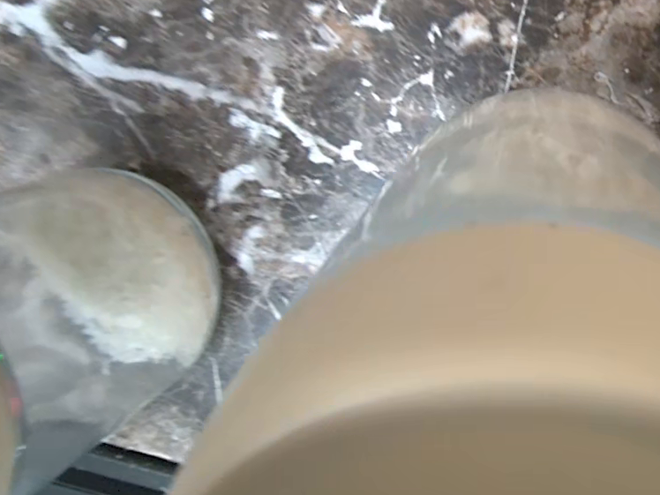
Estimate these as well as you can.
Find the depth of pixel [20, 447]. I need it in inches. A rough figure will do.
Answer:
About 8 inches.
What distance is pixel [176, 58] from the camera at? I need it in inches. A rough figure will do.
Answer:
About 10 inches.
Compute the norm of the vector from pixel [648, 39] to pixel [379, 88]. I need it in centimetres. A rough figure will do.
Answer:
About 10 centimetres.
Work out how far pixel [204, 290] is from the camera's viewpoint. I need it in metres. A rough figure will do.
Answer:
About 0.25 metres.
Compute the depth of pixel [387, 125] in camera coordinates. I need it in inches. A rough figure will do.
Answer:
About 9 inches.
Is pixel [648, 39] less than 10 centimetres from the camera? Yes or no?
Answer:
No.
